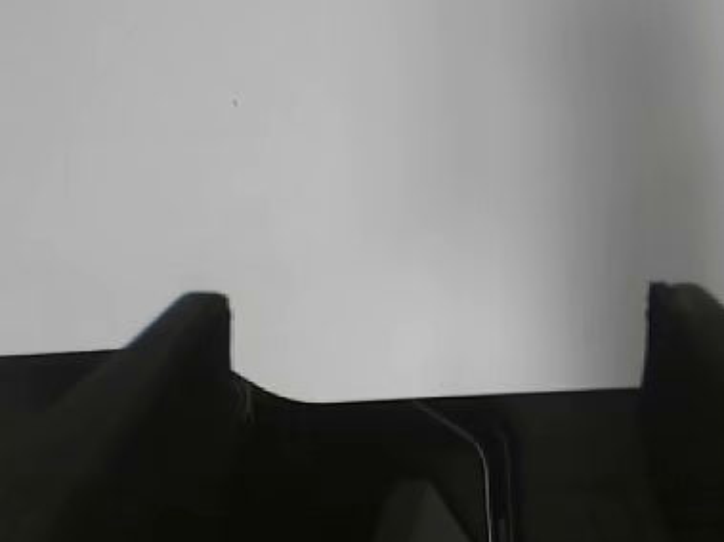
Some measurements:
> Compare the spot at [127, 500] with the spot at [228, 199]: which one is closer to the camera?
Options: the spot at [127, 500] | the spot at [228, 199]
the spot at [127, 500]
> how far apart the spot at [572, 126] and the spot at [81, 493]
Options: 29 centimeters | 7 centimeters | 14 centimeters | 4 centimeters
29 centimeters
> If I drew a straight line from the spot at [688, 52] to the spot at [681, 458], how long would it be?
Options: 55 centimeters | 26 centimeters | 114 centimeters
26 centimeters
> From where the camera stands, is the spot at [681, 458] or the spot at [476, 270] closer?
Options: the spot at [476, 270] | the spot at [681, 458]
the spot at [681, 458]
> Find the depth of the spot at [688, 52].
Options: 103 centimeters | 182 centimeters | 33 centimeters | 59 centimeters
33 centimeters
